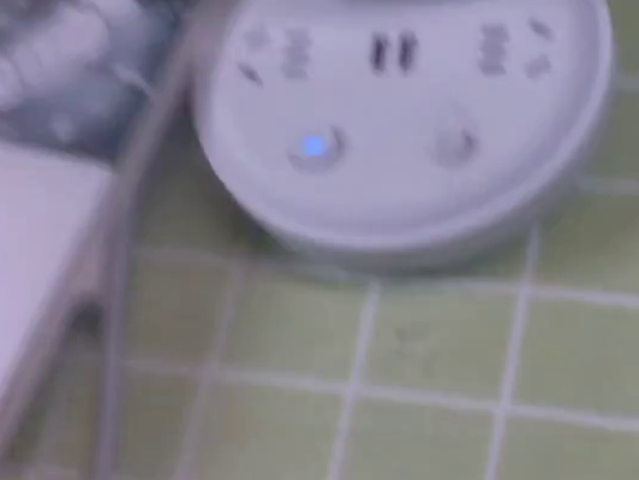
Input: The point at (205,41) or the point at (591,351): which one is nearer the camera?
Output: The point at (591,351).
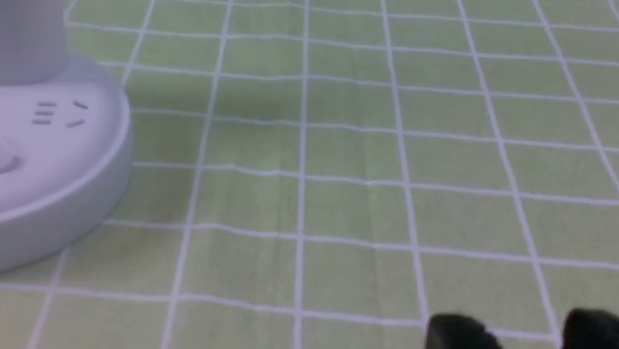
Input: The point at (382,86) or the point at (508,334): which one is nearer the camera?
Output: The point at (508,334).
